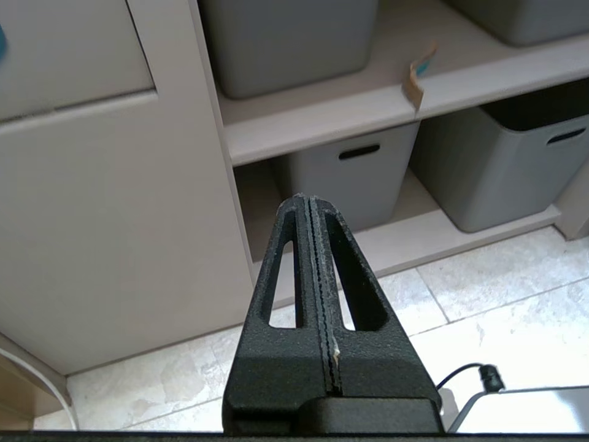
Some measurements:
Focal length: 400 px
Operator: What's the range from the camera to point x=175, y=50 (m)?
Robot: 0.382m
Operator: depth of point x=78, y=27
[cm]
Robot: 34.4cm
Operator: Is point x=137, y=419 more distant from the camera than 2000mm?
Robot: no
